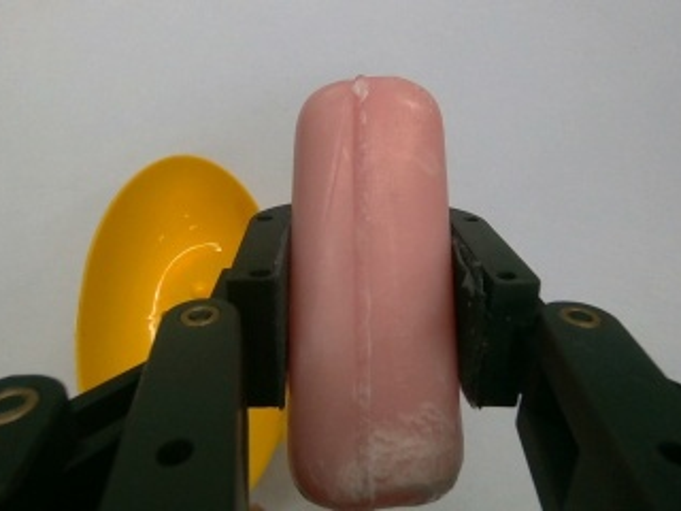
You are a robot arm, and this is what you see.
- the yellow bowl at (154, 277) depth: 18.8 cm
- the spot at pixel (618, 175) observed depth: 25.3 cm
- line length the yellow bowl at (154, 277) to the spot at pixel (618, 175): 24.3 cm
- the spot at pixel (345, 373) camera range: 8.1 cm
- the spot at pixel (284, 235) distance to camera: 9.8 cm
